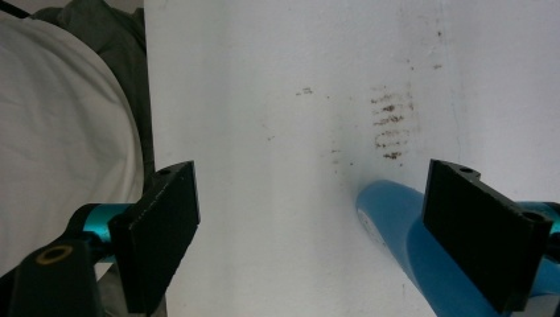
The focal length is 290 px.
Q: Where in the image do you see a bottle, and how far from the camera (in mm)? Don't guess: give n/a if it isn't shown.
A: (x=395, y=218), 171 millimetres
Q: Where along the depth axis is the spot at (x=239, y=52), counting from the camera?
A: 294 millimetres
